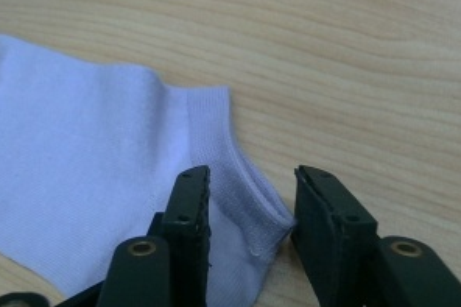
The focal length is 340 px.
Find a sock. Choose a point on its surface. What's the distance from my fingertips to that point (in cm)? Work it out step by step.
Where the fingertips would meet: pixel (250, 190), depth ≈ 11.2 cm
Sock: pixel (49, 141), depth ≈ 13.1 cm
Forward = object depth − fingertip depth = 13.1 − 11.2 = 1.9 cm
Right of the fingertips ≈ -7.7 cm
Down from the fingertips ≈ -1.8 cm
Total distance = √(forward² + right² + down²) = √(1.9² + (-7.7)² + (-1.8)²) = 8.1 cm
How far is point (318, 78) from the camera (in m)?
0.14
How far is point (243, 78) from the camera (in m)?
0.14
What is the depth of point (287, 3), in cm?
15.5
